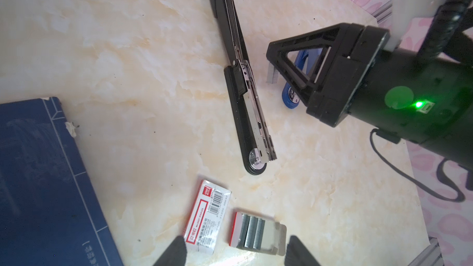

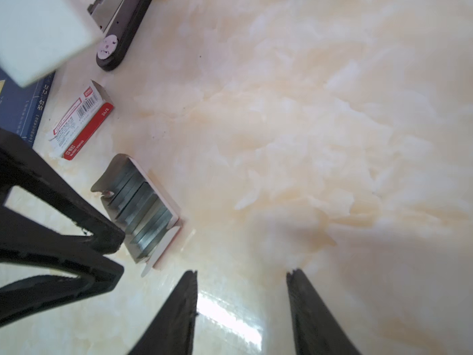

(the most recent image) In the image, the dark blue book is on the left.
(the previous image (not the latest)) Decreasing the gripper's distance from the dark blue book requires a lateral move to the left.
